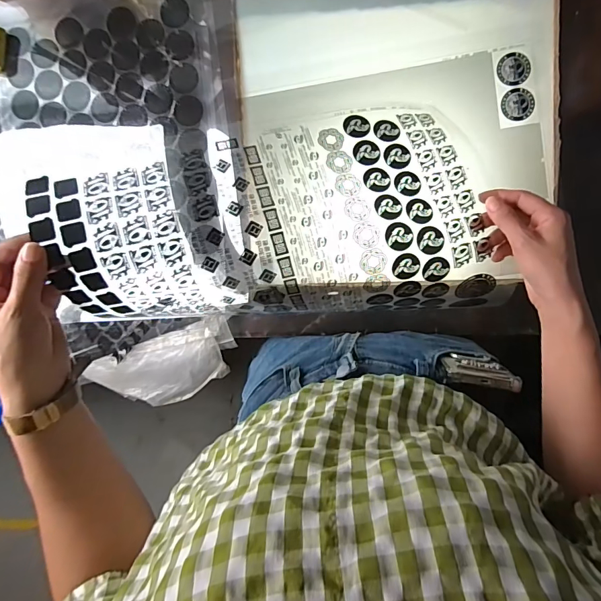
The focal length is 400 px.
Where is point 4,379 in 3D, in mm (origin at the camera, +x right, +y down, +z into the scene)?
(-217, 55, 329)

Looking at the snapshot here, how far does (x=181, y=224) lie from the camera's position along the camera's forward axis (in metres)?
0.349

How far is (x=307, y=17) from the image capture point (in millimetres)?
512

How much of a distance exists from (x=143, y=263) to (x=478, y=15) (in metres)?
0.505

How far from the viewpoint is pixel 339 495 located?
220 millimetres

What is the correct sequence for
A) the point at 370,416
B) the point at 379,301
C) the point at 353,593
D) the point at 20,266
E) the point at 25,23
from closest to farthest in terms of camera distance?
the point at 353,593 < the point at 370,416 < the point at 20,266 < the point at 379,301 < the point at 25,23

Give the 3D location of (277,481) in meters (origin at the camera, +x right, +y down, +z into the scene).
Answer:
(-0.011, 0.098, 0.233)

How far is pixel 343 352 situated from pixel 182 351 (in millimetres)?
277

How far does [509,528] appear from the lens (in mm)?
192

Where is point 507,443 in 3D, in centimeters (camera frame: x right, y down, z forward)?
(16.7, 11.3, 31.7)

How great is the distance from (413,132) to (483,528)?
13.41 inches

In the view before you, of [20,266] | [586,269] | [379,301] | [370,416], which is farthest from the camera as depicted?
[586,269]

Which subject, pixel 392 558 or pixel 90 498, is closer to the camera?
pixel 392 558

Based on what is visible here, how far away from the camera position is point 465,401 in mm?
319

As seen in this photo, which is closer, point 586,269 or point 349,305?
point 349,305

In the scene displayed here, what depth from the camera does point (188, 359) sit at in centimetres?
61.7

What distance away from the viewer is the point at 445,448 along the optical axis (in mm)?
252

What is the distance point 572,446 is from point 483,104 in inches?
16.17

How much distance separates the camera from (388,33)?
1.628ft

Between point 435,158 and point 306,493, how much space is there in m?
0.315

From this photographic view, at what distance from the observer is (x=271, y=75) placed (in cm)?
53.5

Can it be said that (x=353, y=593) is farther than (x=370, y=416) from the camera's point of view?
No

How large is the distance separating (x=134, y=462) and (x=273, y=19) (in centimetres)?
145.4
